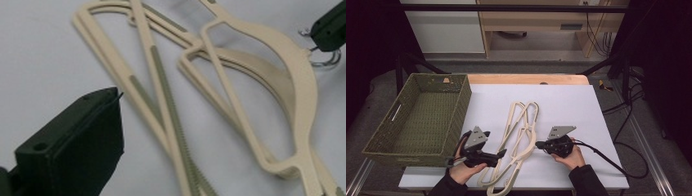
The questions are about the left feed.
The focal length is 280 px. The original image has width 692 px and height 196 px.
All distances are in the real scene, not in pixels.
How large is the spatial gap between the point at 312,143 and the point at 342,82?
0.079 meters

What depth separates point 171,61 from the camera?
0.285 meters

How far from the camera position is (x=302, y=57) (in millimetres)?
207

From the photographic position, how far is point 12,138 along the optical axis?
9.77 inches

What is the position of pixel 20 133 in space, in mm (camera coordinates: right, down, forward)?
(-123, 28, 250)

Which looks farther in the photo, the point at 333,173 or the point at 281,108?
the point at 281,108

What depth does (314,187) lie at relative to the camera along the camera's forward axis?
18.2 centimetres

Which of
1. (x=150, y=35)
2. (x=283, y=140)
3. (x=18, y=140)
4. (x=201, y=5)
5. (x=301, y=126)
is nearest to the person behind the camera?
(x=301, y=126)

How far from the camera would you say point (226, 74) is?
0.268 meters

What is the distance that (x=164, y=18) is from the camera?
315 millimetres

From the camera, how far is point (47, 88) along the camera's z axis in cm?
27.6

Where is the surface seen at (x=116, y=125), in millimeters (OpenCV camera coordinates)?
(-17, 8, 92)

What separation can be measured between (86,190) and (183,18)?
0.274 m

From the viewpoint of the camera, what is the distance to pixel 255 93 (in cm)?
25.2

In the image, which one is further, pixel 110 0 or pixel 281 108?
pixel 110 0

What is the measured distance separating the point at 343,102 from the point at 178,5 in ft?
0.700

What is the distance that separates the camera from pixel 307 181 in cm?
18.4

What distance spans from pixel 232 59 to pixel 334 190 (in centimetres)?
14.4

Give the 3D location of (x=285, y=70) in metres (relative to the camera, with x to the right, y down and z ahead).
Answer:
(0.109, -0.026, 0.260)

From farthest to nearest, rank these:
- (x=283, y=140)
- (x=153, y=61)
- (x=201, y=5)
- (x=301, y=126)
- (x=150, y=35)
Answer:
(x=201, y=5), (x=150, y=35), (x=153, y=61), (x=283, y=140), (x=301, y=126)

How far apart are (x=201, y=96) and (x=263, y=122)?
60mm

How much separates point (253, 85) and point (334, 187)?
110mm

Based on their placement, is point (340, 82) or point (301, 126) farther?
point (340, 82)
